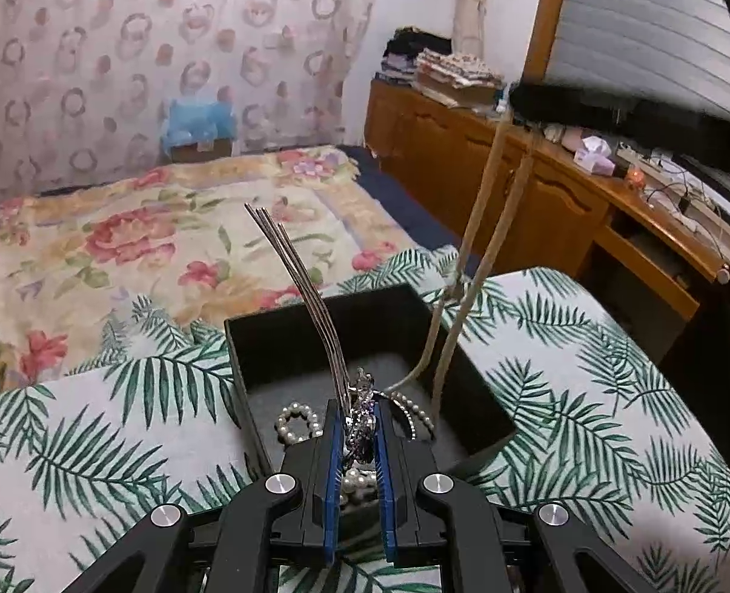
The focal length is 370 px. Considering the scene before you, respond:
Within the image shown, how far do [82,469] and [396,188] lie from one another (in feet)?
3.93

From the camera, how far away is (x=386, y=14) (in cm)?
165.6

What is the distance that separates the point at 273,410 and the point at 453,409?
11.6 centimetres

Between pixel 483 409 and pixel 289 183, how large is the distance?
3.503 ft

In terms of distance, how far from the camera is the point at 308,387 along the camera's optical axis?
0.24 m

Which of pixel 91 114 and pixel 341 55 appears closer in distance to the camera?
pixel 91 114

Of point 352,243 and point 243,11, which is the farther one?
point 243,11

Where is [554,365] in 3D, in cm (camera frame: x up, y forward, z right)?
(-6.0, 30.0, 17.0)

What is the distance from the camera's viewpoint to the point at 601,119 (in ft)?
0.30

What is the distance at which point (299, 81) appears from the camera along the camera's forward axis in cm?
170.7

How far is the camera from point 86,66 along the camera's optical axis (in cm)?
110.3

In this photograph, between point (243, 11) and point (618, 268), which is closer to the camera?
point (618, 268)

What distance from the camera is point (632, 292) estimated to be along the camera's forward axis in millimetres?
1180

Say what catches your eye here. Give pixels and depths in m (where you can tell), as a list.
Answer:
- open black jewelry box (481,386): 0.205 m
- wooden dresser (552,191): 1.176 m
- beaded chain (366,424)
- pearl bracelet (296,421)
- palm-leaf cushion (75,452): 0.170 m
- floral bedspread (146,234): 0.833 m

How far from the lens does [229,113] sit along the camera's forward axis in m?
1.65

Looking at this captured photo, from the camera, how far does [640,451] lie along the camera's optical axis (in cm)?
23.8

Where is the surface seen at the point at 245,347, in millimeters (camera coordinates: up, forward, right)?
(-31, 219, -73)

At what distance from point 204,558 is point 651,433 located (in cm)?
36.7
